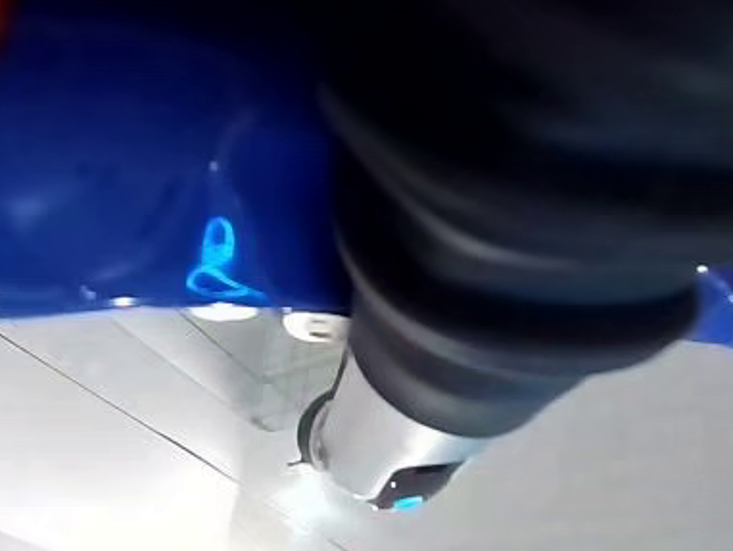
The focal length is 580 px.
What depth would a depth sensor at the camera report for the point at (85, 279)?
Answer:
about 8.7 cm
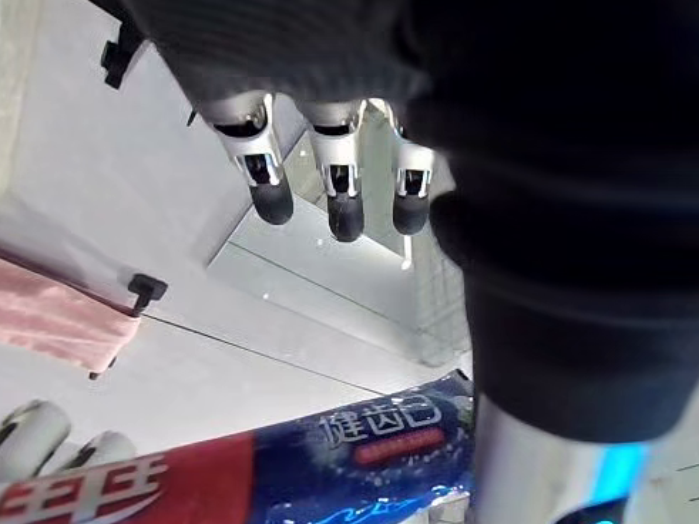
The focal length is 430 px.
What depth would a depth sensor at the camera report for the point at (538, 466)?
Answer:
about 6.4 cm
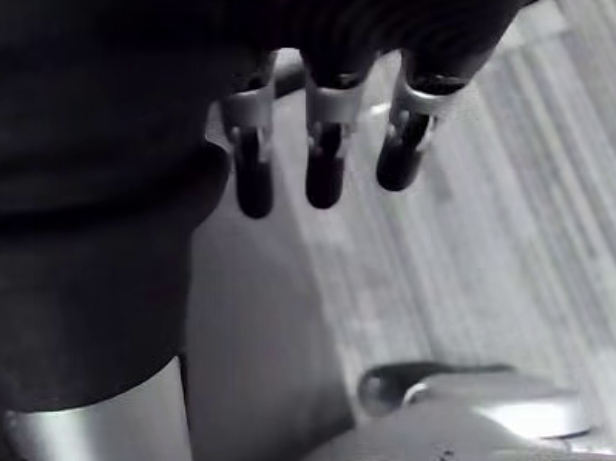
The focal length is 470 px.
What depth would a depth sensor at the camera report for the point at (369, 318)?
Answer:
about 59.0 cm
